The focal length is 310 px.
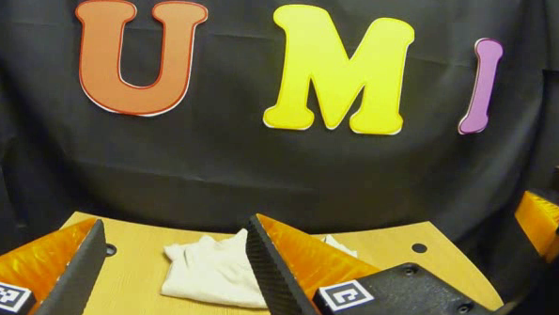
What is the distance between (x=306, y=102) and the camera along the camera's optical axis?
721mm

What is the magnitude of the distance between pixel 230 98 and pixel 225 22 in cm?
20.4

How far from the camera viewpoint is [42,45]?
0.509 m

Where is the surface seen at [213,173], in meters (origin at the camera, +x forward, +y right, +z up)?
(0.747, -0.163, -0.047)

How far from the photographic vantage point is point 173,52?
2.015 ft

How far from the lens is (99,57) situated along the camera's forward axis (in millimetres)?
575

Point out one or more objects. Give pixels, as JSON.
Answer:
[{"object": "cream garment", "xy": [214, 271]}]

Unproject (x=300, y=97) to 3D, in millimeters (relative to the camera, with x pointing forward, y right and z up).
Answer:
(709, 52, 159)

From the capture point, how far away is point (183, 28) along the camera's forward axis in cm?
59.9

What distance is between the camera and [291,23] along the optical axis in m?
0.641

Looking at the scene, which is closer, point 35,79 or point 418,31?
point 35,79

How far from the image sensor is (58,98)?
1.898 ft

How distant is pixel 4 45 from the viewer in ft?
1.519

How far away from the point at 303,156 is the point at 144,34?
52.4 cm

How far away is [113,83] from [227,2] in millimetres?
356

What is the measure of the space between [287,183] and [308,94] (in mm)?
266
